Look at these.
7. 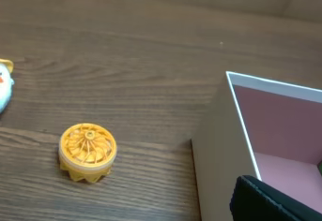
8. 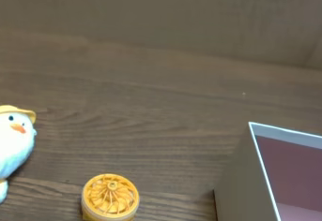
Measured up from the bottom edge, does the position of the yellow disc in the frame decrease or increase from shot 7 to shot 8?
decrease
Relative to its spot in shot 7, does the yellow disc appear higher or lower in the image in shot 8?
lower
